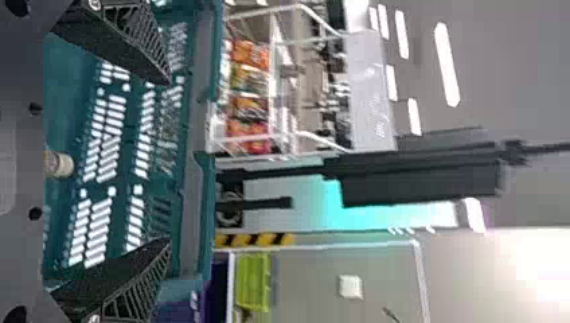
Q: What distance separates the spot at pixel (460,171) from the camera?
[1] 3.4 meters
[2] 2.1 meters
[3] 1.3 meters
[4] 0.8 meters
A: [3] 1.3 meters
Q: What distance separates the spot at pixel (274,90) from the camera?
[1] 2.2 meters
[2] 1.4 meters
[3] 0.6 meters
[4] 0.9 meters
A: [2] 1.4 meters
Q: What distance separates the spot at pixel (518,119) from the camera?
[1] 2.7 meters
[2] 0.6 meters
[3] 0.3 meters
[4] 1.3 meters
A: [1] 2.7 meters
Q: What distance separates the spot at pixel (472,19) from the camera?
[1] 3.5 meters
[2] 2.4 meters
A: [1] 3.5 meters
